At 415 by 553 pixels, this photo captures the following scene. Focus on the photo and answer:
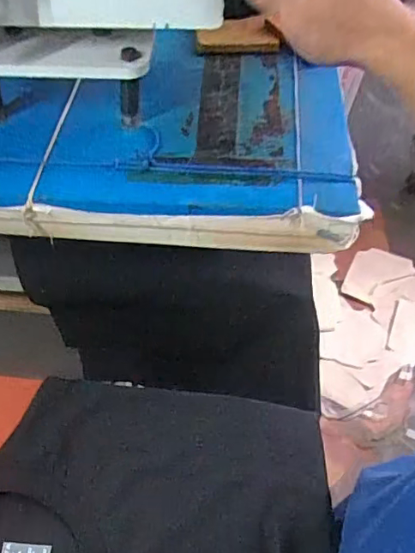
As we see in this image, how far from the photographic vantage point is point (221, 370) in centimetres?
66.4

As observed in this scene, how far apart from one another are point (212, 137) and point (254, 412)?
289mm

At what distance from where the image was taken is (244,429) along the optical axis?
481 mm

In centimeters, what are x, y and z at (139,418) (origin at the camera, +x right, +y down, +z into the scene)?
(-6.5, 13.8, 46.6)

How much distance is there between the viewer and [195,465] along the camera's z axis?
450mm

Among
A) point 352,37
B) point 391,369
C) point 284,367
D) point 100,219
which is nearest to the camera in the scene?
point 352,37

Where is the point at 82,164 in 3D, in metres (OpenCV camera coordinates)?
(-0.129, -0.111, 0.529)

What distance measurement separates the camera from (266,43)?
0.686 metres

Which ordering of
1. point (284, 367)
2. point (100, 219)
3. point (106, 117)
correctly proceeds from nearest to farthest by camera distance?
1. point (100, 219)
2. point (106, 117)
3. point (284, 367)

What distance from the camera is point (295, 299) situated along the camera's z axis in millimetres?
618

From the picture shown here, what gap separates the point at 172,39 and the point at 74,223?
191 millimetres

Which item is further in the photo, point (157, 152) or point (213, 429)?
point (157, 152)

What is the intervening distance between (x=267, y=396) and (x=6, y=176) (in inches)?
16.07

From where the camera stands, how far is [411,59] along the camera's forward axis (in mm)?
472

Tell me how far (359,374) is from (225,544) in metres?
1.333

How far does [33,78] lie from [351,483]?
1.256 m

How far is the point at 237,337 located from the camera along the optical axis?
648 millimetres

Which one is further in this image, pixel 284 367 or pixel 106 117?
pixel 284 367

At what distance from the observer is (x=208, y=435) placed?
0.471 m

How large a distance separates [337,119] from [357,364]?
4.016ft

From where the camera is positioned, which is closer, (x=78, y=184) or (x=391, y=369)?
(x=78, y=184)

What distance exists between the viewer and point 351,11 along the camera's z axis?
465 mm

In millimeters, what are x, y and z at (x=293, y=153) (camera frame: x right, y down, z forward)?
(80, -115, 565)
